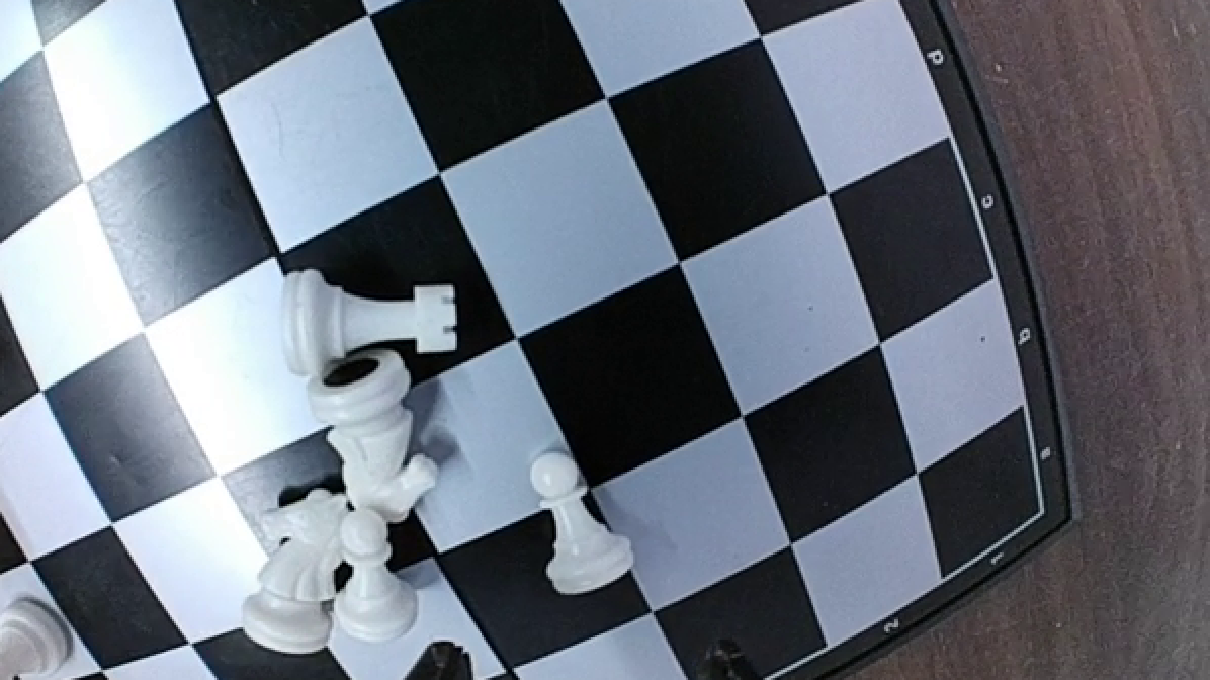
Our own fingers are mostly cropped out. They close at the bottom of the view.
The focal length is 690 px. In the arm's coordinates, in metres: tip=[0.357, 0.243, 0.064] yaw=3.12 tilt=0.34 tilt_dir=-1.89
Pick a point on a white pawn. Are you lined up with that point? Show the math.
White pawn: pixel (591, 557)
Spot straight below the gripper: (570, 600)
Offset right in the image ≈ 0.004 m
Offset up in the image ≈ 0.009 m
Image right, in the arm's axes = (cos(yaw), sin(yaw)) = (cos(3.12), sin(3.12)) = (-1.000, 0.022)
Image up, in the arm's axes = (-sin(yaw), cos(yaw)) = (-0.022, -1.000)
Move = offset right × image right + offset up × image up = 0.004 × (-1.000, 0.022) + 0.009 × (-0.022, -1.000) = (-0.004, -0.009) m
Goal = tip + move = (0.357, 0.243) + (-0.004, -0.009) = (0.353, 0.234) m
Length of the move = √((-0.004)² + (-0.009)²) = 0.010 m
Lined up (within 0.02 m)? 0.010 < 0.02, so yes
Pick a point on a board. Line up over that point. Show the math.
Board: pixel (680, 136)
Spot straight below the gripper: (570, 600)
Offset right in the image ≈ 0.022 m
Offset up in the image ≈ 0.081 m
Image right, in the arm's axes = (cos(yaw), sin(yaw)) = (cos(3.12), sin(3.12)) = (-1.000, 0.022)
Image up, in the arm's axes = (-sin(yaw), cos(yaw)) = (-0.022, -1.000)
Move = offset right × image right + offset up × image up = 0.022 × (-1.000, 0.022) + 0.081 × (-0.022, -1.000) = (-0.024, -0.081) m
Goal = tip + move = (0.357, 0.243) + (-0.024, -0.081) = (0.333, 0.162) m
Length of the move = √((-0.024)² + (-0.081)²) = 0.084 m
Already lined up (within 0.02 m)? 0.084 ≥ 0.02, so no
